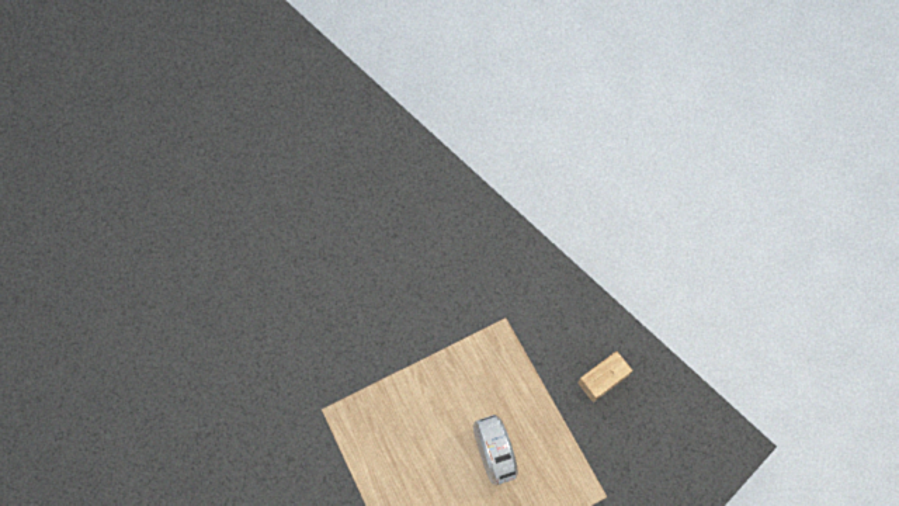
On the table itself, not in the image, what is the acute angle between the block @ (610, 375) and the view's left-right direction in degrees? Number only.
36

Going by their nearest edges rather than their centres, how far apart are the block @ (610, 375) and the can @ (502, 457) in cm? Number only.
12.6

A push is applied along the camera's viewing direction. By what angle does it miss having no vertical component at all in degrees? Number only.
68

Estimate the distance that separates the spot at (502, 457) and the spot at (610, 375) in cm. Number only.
20.2

